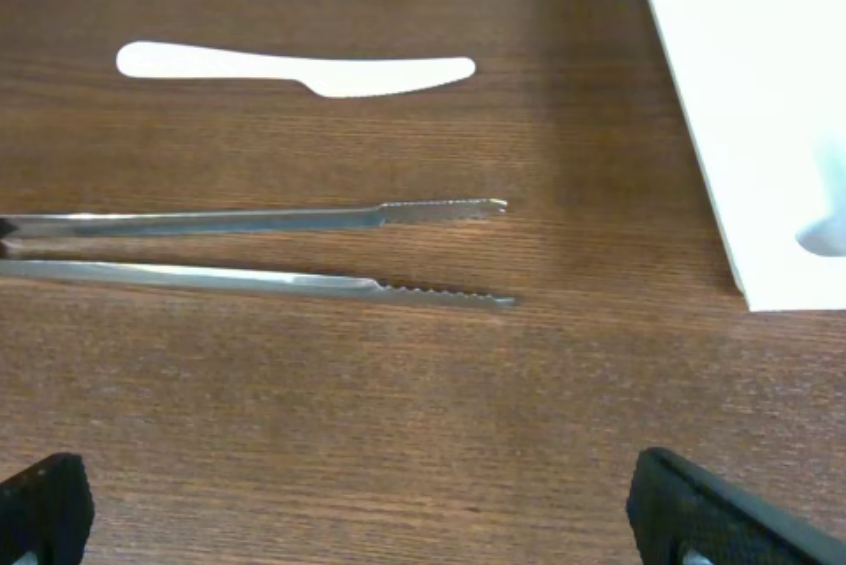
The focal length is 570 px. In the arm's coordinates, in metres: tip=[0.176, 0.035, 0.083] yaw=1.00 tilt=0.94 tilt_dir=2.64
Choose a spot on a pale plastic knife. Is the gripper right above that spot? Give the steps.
Pale plastic knife: at (340, 78)
Going straight down, the gripper lands at: (389, 525)
Gap right in the picture ~ -0.020 m
Gap up in the picture ~ 0.193 m
Picture right, in the arm's axes = (cos(yaw), sin(yaw)) = (cos(1.00), sin(1.00)) = (0.540, 0.841)
Picture up, in the arm's axes = (-sin(yaw), cos(yaw)) = (-0.841, 0.540)
Move = gap right * picture right + gap up * picture up = -0.020 * (0.540, 0.841) + 0.193 * (-0.841, 0.540) = (-0.173, 0.087) m
Target = tip + move = (0.176, 0.035) + (-0.173, 0.087) = (0.003, 0.122) m
Distance to move = sqrt((-0.173)**2 + 0.087**2) = 0.194 m
Lined up (within 0.02 m)? 0.194 >= 0.02, so no
